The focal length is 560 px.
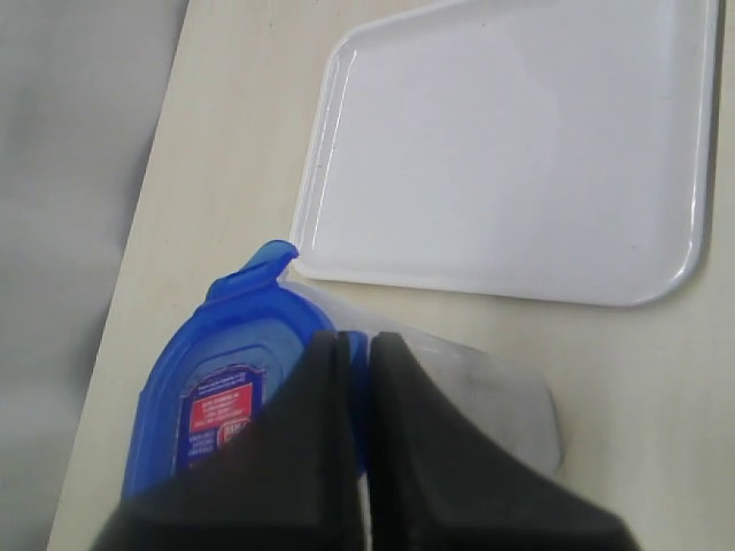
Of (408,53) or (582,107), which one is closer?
(582,107)

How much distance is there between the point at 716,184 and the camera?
0.252 m

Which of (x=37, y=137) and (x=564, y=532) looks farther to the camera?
(x=37, y=137)

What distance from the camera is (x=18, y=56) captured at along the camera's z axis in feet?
1.698

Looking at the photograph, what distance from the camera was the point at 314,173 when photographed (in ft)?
1.379

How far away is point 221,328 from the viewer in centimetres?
17.3

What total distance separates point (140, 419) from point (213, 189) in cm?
35.3

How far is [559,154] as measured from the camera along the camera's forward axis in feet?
0.994

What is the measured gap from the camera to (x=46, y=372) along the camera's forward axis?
544 mm

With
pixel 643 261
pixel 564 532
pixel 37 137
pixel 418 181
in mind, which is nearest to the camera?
pixel 564 532

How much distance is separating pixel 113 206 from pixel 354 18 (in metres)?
0.320

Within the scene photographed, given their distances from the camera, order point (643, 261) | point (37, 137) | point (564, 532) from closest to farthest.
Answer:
point (564, 532)
point (643, 261)
point (37, 137)

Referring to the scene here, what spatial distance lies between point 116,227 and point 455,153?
39.9 cm

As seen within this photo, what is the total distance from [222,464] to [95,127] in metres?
0.583

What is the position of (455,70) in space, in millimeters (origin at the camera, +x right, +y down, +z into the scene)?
(58, -115, 363)

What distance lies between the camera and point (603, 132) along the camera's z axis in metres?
0.291

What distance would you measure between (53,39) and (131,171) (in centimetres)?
14.0

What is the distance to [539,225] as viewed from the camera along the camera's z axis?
300 millimetres

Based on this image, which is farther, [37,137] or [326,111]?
[37,137]

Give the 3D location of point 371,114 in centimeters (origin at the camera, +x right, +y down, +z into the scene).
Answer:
(0.5, -9.7, 40.3)

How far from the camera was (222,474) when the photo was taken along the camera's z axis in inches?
2.54

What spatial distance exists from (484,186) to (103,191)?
16.54 inches

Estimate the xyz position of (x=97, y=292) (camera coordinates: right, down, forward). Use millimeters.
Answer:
(-272, 43, 578)
